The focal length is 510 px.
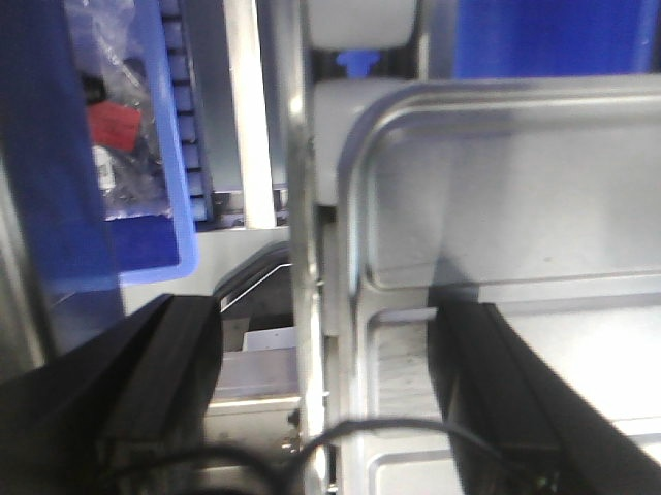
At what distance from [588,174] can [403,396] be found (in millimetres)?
67

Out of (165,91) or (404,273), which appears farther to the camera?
(165,91)

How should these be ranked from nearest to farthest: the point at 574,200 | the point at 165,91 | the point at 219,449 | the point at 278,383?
the point at 219,449, the point at 574,200, the point at 278,383, the point at 165,91

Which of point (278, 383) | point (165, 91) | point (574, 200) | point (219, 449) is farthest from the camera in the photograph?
point (165, 91)

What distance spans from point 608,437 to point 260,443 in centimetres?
14.9

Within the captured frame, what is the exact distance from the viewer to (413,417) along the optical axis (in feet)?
0.427

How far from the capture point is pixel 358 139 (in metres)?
0.100

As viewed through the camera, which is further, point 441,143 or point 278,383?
point 278,383

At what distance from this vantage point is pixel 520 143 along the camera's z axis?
10.3cm

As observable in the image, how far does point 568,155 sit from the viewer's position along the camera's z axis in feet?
0.343

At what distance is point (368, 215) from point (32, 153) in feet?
0.234

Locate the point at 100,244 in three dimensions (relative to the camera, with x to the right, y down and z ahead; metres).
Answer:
(-0.065, 0.006, 0.153)

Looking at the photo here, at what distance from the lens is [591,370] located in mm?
128

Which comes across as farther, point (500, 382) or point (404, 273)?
point (404, 273)

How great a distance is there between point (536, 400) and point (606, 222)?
1.99 inches

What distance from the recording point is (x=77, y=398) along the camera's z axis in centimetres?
7.2

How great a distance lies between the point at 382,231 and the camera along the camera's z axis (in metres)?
0.108

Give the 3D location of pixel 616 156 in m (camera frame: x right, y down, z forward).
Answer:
(0.061, -0.014, 0.105)

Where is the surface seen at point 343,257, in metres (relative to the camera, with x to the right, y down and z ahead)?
(0.005, 0.007, 0.108)

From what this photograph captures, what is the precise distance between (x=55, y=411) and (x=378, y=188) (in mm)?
68

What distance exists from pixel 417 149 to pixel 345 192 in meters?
0.017

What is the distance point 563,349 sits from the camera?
12.5 centimetres

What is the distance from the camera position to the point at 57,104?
12.5cm
